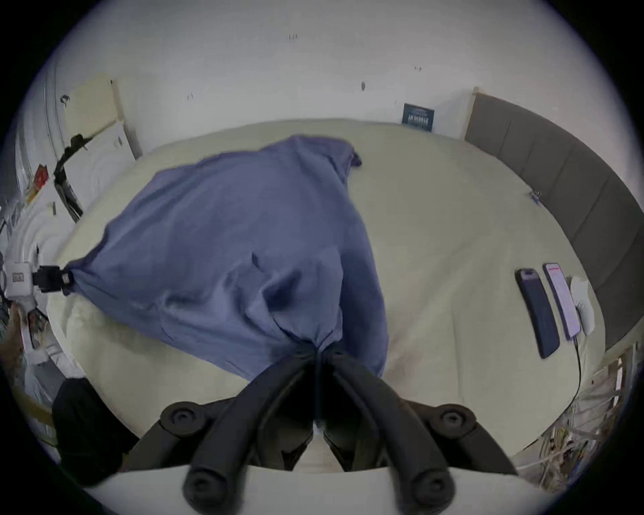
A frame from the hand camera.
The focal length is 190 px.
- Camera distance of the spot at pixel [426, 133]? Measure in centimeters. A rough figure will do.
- About 66 cm.
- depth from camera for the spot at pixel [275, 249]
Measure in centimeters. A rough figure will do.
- About 22 cm.
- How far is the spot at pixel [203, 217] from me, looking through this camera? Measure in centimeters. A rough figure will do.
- About 27 cm.
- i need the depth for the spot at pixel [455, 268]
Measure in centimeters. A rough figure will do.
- About 21 cm.
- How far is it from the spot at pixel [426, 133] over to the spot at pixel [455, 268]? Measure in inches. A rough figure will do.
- About 31 in.
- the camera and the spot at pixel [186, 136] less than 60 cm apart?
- No.
